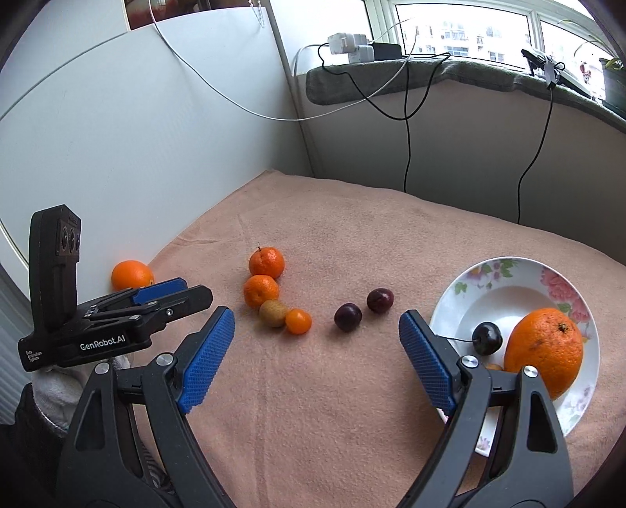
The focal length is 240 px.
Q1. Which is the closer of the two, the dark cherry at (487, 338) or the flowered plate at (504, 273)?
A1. dark cherry

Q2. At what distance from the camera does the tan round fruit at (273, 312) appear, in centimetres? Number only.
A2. 21.3

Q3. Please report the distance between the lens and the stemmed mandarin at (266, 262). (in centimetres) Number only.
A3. 25.5

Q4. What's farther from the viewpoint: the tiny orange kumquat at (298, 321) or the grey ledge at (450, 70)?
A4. grey ledge

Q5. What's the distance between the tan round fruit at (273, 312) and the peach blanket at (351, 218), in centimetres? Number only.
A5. 16.5

